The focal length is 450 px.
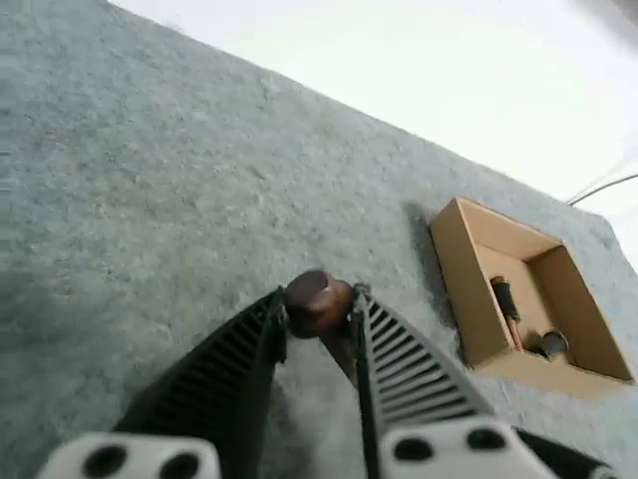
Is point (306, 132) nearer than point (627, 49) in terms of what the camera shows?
Yes

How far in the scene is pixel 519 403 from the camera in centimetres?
33.7

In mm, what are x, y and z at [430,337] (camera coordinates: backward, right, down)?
(-329, 82, 72)

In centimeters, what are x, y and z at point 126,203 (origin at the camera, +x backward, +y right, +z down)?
(-26.5, -11.3, -2.1)

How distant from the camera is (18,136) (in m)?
0.26

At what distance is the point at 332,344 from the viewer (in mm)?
140

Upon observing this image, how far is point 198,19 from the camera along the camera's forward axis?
0.42 meters

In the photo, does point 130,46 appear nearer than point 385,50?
Yes

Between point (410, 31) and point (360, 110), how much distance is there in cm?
9.8

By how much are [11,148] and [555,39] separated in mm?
521

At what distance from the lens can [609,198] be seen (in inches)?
28.43

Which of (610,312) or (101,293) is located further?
(610,312)

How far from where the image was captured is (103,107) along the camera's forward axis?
1.007 feet

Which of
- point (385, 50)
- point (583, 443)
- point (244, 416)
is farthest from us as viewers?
point (385, 50)

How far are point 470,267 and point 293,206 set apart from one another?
0.15m

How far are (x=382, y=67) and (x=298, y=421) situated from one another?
0.38m

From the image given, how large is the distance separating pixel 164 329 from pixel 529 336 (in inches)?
12.69

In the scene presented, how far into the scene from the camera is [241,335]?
0.11 meters

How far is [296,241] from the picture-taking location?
0.32 metres

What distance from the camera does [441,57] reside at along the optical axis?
48.6 centimetres

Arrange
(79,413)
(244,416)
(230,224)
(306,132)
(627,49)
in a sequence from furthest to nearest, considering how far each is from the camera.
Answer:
(627,49) → (306,132) → (230,224) → (79,413) → (244,416)

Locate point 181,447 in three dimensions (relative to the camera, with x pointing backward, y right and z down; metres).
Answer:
(-0.073, -0.022, 0.034)

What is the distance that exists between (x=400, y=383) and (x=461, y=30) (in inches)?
18.36
